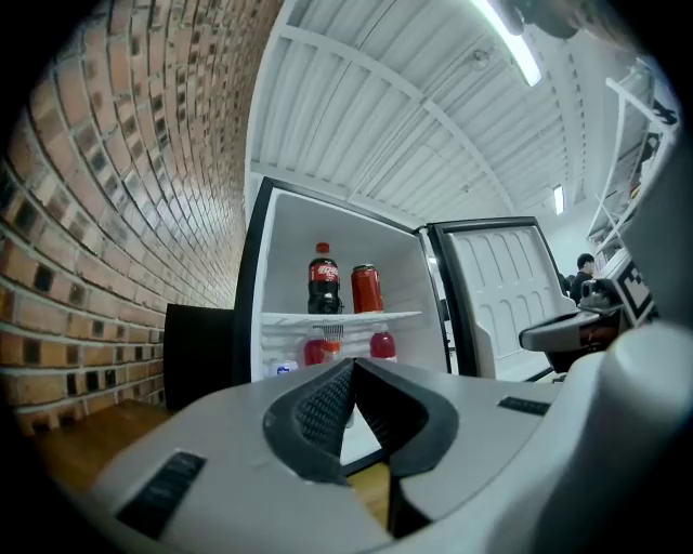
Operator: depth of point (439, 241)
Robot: 37.4 cm
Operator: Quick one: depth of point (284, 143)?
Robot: 137.7 cm
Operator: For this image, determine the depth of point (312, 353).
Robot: 33.3 cm
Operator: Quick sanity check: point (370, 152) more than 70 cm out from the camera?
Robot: yep
